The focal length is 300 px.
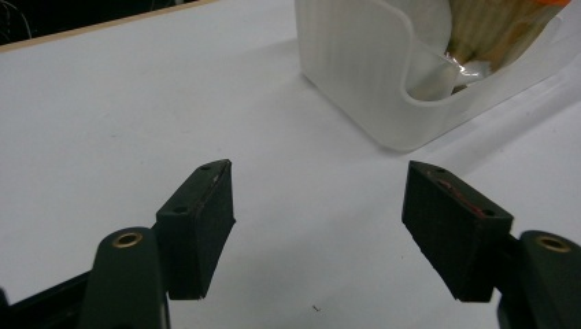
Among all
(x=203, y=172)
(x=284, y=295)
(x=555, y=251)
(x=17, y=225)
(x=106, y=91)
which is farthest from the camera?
(x=106, y=91)

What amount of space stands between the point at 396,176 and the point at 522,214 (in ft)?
0.246

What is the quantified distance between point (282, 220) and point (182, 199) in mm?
106

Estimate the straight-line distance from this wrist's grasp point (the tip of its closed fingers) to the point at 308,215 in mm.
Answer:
68

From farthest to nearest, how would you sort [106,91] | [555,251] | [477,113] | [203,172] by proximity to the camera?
[106,91], [477,113], [203,172], [555,251]

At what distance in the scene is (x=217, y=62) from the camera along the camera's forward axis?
0.280 m

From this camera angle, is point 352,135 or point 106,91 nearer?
point 352,135

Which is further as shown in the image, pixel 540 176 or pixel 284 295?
pixel 540 176

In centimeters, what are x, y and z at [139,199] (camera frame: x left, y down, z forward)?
(9.5, 2.2, 18.6)

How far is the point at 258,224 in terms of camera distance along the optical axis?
0.175m

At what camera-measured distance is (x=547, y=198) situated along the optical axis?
18.3 centimetres

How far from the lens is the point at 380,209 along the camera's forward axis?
18.0cm

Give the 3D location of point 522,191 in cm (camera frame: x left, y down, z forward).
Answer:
(-14.7, 1.7, 18.7)

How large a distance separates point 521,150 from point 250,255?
0.657ft

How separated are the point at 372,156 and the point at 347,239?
6.6cm

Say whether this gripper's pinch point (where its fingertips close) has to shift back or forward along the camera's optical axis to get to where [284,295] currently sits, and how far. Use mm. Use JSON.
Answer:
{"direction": "forward", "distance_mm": 36}

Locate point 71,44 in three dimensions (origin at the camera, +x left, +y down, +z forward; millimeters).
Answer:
(224, -123, 302)

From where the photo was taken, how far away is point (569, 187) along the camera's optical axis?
0.618 feet

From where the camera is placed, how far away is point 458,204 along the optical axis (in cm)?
7.5

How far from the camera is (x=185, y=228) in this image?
0.225 ft

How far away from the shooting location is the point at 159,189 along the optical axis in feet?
0.623

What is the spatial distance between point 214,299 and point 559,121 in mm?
276

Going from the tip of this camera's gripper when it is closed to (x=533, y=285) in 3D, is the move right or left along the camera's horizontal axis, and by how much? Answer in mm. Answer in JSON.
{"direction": "right", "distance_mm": 36}

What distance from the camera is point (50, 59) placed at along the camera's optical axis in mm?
284

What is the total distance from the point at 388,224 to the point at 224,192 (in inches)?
4.53

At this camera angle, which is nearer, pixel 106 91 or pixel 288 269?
pixel 288 269

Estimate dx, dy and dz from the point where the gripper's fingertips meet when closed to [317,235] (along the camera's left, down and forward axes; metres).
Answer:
(-0.006, 0.033, 0.056)
